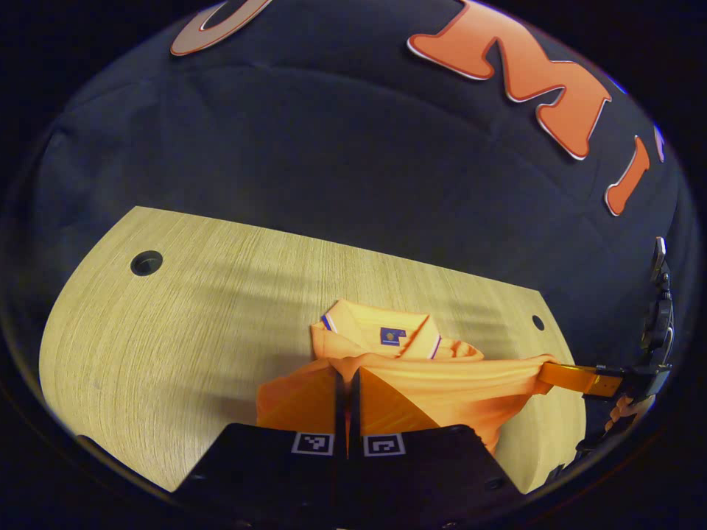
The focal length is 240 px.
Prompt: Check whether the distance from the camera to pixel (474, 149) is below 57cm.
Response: yes

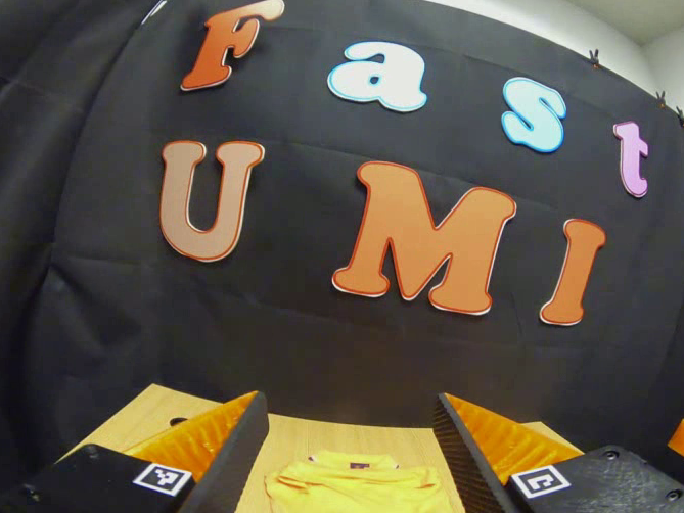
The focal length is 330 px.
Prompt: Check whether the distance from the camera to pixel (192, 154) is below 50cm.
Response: no

